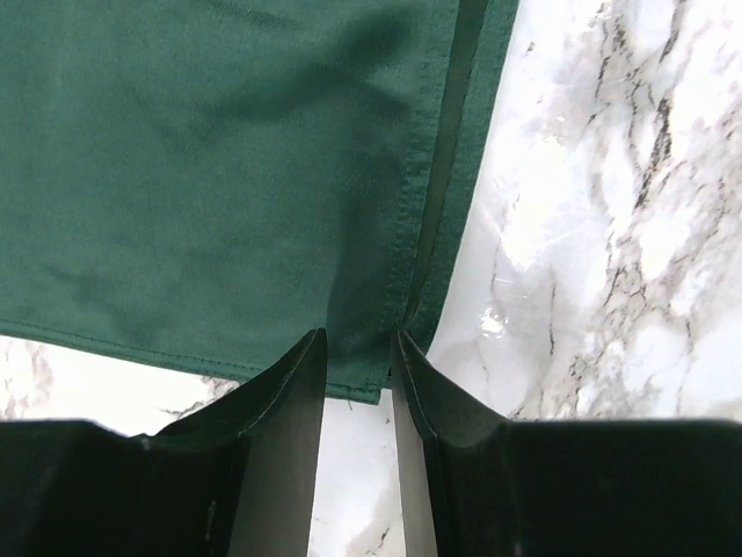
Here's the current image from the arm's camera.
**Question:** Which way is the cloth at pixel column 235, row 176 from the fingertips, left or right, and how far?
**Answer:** 1.5 inches left, roughly.

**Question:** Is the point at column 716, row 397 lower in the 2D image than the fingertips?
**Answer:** Yes.

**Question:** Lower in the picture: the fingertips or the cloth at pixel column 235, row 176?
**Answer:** The fingertips are lower in the picture.

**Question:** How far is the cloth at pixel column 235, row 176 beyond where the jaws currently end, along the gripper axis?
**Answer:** 1.5 inches more.

